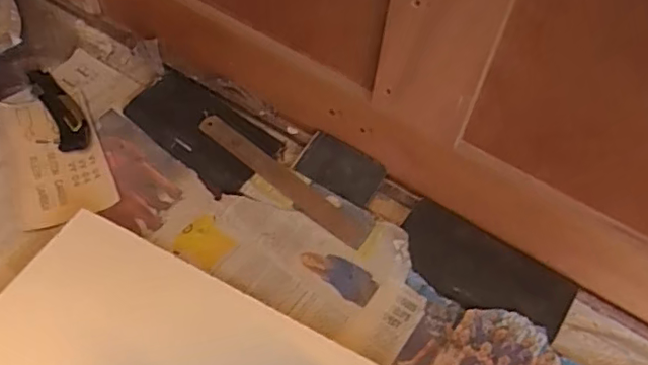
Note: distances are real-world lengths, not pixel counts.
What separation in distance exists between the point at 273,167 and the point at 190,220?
0.113 metres

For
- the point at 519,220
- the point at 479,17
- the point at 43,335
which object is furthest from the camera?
the point at 519,220

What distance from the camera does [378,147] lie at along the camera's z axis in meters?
0.648

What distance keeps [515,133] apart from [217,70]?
0.379m

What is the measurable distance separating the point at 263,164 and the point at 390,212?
0.511 ft

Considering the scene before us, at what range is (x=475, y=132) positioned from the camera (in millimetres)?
567

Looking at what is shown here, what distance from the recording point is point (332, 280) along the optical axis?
601mm

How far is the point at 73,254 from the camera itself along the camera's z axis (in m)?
0.590

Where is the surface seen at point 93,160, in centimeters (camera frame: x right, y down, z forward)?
(-26.7, -2.5, 67.1)

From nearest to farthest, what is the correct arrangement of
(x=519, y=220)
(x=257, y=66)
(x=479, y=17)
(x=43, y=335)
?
(x=479, y=17)
(x=43, y=335)
(x=519, y=220)
(x=257, y=66)

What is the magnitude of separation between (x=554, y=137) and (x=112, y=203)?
461 mm

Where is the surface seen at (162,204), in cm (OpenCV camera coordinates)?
(-17.7, 2.4, 63.5)

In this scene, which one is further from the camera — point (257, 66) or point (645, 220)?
point (257, 66)

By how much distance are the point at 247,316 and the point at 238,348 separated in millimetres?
30

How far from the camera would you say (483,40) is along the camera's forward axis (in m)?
0.490

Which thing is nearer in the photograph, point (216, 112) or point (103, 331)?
point (103, 331)

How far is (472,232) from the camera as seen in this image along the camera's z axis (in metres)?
0.629

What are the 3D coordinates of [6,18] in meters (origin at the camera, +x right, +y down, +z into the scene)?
(-0.440, -0.226, 0.803)

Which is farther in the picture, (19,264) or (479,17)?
(19,264)

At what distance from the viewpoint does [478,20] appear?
47.6 centimetres

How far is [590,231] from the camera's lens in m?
0.561

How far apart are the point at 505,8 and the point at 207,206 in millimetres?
364

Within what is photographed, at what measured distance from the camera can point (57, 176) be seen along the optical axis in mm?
663
